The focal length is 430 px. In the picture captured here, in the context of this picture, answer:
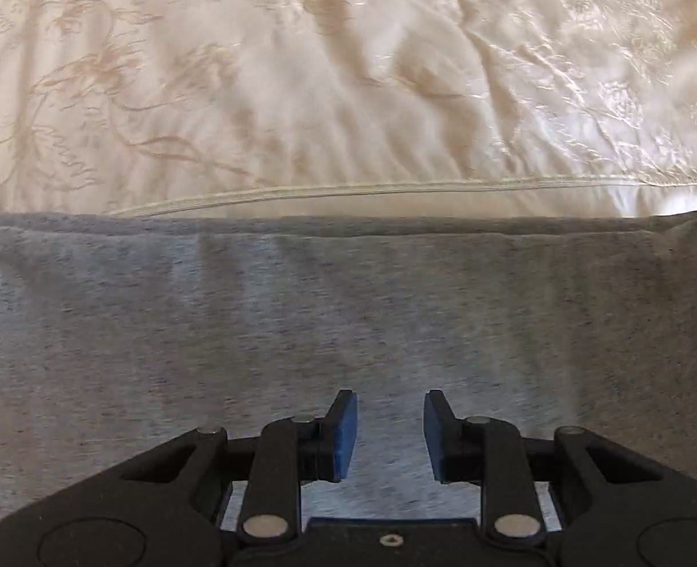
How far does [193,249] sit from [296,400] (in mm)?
85

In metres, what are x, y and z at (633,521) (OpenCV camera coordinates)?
(0.045, 0.038, 0.049)

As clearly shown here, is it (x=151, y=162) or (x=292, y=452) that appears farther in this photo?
(x=151, y=162)

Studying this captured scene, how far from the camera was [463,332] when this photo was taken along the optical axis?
193mm

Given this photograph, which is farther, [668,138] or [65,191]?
[668,138]

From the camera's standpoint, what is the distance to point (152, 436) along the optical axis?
168 mm

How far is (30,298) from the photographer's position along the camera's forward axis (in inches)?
6.96

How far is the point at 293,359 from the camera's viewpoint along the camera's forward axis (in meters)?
0.19

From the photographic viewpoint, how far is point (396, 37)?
0.865 feet

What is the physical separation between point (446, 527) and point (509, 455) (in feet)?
0.09

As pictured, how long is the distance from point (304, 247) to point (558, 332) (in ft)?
0.44

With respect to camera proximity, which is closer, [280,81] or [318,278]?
[318,278]

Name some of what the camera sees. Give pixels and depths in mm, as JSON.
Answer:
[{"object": "bedspread", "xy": [589, 77], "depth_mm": 281}]

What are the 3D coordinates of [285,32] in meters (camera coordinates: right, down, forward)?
(-0.047, -0.171, 0.255)

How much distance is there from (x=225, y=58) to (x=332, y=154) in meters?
0.11

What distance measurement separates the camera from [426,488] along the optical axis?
168 millimetres

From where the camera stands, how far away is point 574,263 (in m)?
0.21

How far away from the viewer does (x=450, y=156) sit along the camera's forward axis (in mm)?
233
